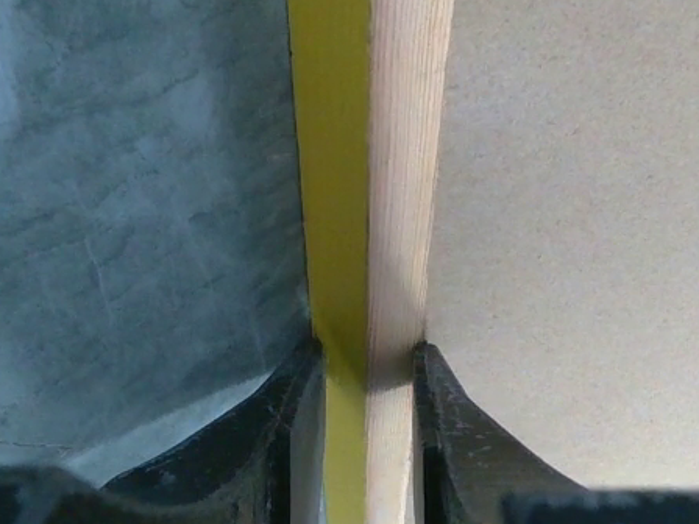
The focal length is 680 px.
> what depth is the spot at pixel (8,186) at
roughly 9.1 centimetres
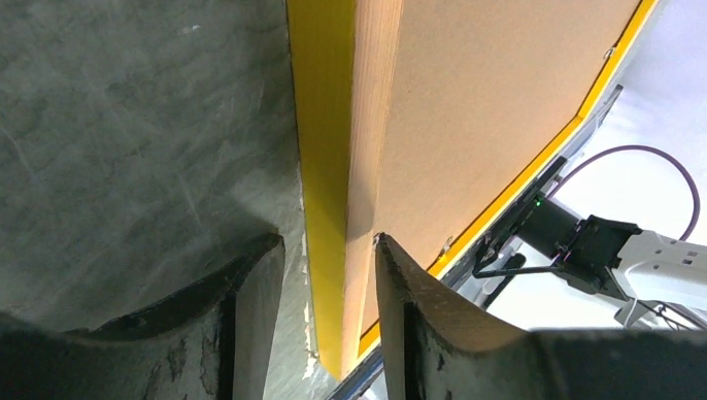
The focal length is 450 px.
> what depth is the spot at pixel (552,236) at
roughly 56.1 centimetres
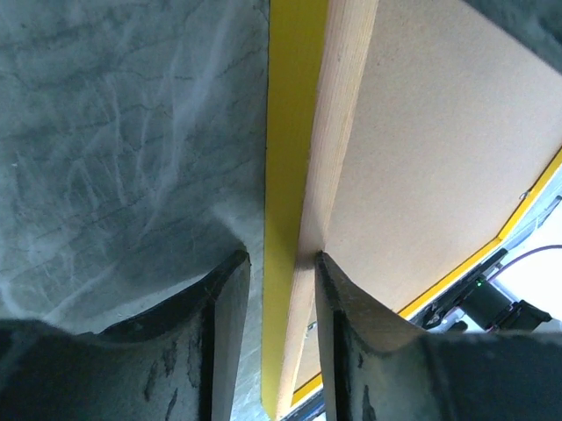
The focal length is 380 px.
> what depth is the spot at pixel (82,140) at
roughly 8.3 centimetres
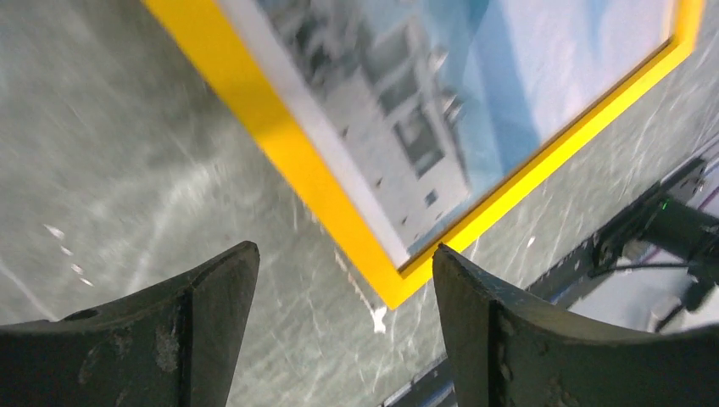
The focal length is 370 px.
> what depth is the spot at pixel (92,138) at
roughly 15.0 centimetres
